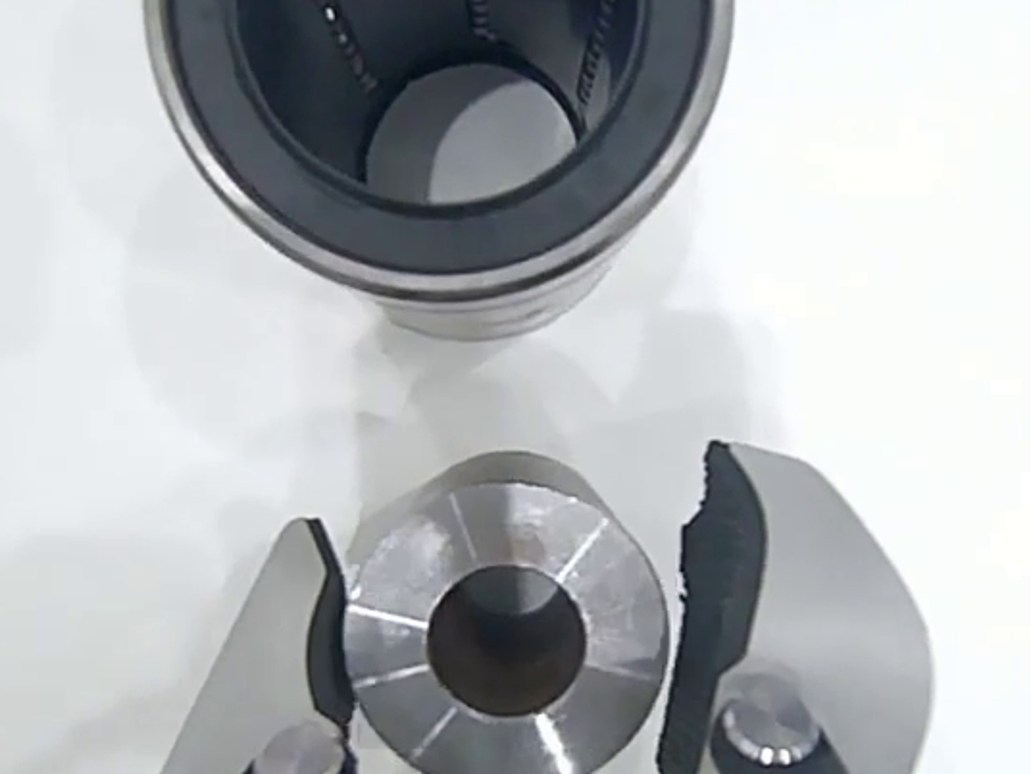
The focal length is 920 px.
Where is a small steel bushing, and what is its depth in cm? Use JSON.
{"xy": [504, 649], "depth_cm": 10.4}
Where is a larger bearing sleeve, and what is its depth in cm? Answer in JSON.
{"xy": [433, 10], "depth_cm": 12.1}
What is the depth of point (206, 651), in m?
0.156
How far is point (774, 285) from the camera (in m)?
0.147
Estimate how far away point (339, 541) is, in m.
0.154
